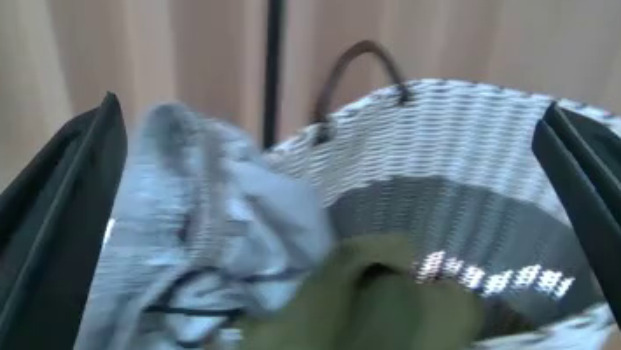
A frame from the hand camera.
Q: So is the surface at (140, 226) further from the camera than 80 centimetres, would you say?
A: No
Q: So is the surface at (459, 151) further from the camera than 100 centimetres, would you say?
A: No
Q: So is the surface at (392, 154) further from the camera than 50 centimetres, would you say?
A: Yes
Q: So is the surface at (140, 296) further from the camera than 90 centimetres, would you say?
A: No
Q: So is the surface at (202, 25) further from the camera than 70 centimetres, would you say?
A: Yes
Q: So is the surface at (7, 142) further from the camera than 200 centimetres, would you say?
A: No
